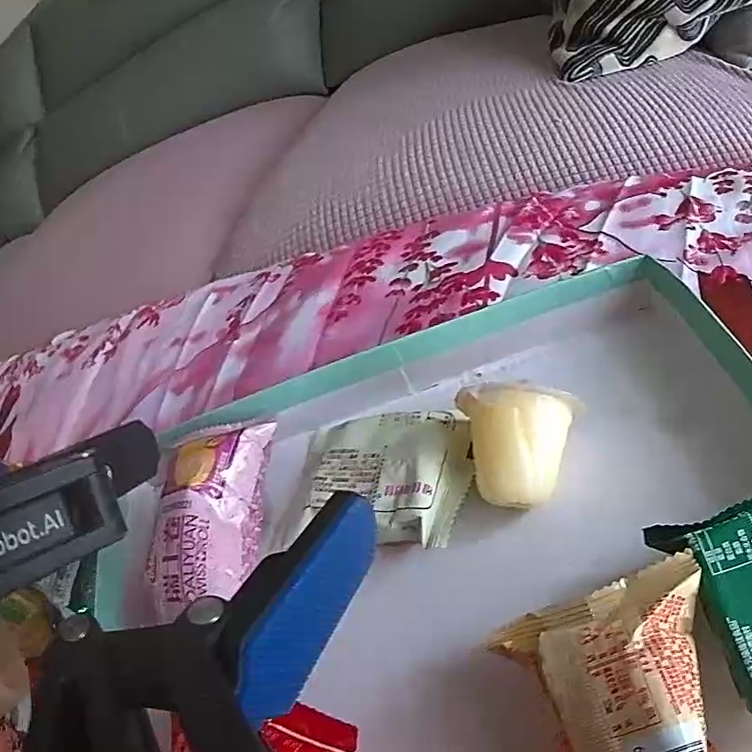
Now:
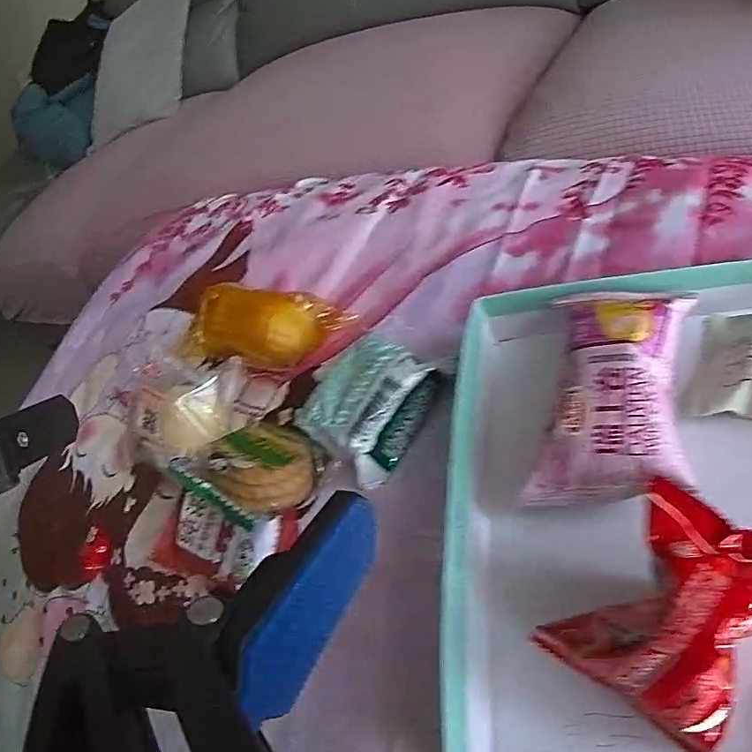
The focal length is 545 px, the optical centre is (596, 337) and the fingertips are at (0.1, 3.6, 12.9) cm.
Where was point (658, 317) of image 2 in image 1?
[225, 453]
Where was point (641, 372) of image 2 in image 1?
[194, 519]
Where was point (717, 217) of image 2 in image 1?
[343, 311]
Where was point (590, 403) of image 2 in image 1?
[160, 554]
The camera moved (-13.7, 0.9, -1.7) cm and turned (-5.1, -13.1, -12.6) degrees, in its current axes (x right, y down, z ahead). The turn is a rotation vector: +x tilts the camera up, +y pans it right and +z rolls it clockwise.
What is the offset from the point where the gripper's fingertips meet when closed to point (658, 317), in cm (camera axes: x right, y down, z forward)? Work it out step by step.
Same point in image 1: (225, 453)
Lens distortion: too large to triangulate
Estimated depth ~ 22.7 cm
Right of the camera = (x - centre x) * depth / focal length = (658 - 596) * 22.7 / 545 = 2.6 cm
Down from the camera = (y - centre y) * depth / focal length = (317 - 337) * 22.7 / 545 = -0.8 cm
Offset = (right, down, depth) - fingertips = (2.6, -0.8, 22.7) - (0.1, 3.6, 12.9) = (2.5, -4.4, 9.8) cm
Between the fingers? no
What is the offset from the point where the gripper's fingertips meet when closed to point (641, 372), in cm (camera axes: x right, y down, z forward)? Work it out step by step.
Same point in image 1: (194, 519)
Lens distortion: too large to triangulate
Estimated depth ~ 20.5 cm
Right of the camera = (x - centre x) * depth / focal length = (641 - 596) * 20.5 / 545 = 1.7 cm
Down from the camera = (y - centre y) * depth / focal length = (372 - 337) * 20.5 / 545 = 1.3 cm
Offset = (right, down, depth) - fingertips = (1.7, 1.3, 20.5) - (0.1, 3.6, 12.9) = (1.6, -2.3, 7.6) cm
Between the fingers? no
